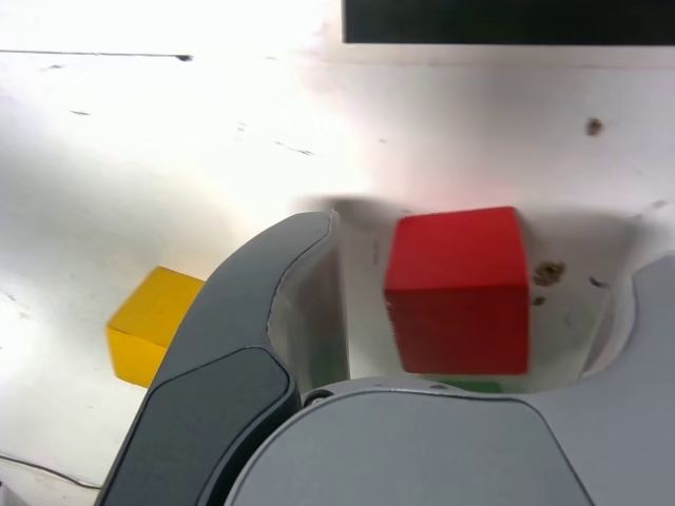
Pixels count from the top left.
Which vertical edge of the picture, right or left, is nearest to the yellow cube at (141,329)?

left

If the camera image were flipped horizontally, on which side of the yellow cube at (141,329) would the red cube at (456,285) appear, right or left?

left

Someone says the yellow cube at (141,329) is farther from the camera than the red cube at (456,285). Are they right?

yes

